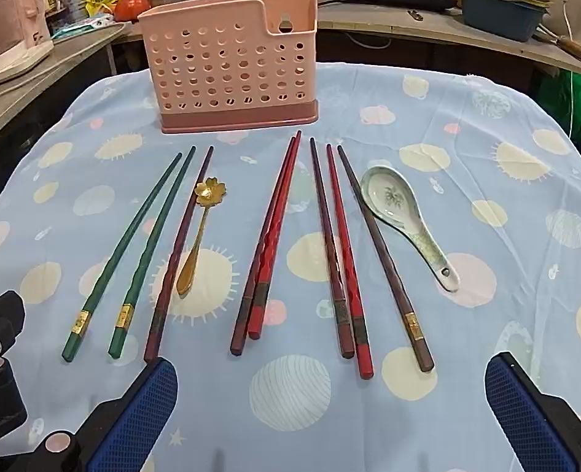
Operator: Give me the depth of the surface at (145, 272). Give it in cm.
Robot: 27.3
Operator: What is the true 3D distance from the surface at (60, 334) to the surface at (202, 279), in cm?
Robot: 11.9
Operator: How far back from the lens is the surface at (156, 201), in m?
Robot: 0.334
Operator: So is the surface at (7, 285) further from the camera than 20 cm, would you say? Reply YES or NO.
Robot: YES
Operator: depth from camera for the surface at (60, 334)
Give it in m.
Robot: 0.236
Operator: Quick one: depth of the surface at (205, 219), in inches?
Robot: 12.3
